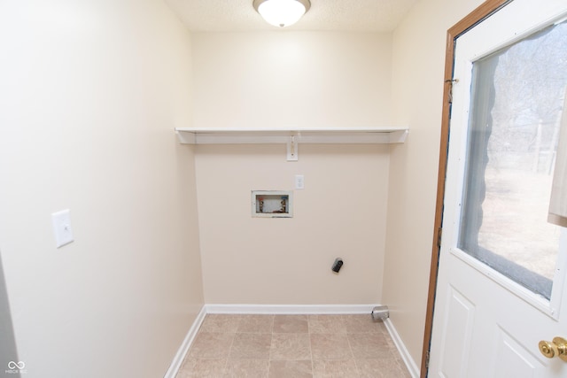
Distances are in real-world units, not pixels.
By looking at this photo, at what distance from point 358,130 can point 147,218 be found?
153cm

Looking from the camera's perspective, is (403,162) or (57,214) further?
(403,162)

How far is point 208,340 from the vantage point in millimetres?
1997

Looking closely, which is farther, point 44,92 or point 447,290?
point 447,290

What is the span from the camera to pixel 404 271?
1.82m

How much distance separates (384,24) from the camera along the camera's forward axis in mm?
1886

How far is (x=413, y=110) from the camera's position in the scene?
168 cm

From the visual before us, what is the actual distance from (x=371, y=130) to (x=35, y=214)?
1845 millimetres

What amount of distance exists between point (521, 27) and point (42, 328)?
1.91 meters

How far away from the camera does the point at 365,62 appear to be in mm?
2043

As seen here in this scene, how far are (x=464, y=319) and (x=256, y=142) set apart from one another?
1.74 meters

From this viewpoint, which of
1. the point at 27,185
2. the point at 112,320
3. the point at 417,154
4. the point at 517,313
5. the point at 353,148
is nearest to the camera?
the point at 27,185

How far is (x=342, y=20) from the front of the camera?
1833 millimetres

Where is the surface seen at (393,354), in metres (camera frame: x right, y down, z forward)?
(0.83, 1.24, 1.84)

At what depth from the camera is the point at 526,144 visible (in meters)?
0.89

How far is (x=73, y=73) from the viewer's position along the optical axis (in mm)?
901

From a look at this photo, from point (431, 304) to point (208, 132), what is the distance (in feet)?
6.46

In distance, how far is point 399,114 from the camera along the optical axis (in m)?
1.92

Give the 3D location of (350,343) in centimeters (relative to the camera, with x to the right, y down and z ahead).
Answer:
(53, 122, 195)

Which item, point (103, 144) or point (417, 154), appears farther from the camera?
point (417, 154)

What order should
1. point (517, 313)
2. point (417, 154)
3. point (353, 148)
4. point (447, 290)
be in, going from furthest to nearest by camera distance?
point (353, 148)
point (417, 154)
point (447, 290)
point (517, 313)

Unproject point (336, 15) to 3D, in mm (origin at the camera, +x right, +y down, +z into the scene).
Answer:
(377, -1240, 1762)

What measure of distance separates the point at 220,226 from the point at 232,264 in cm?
38
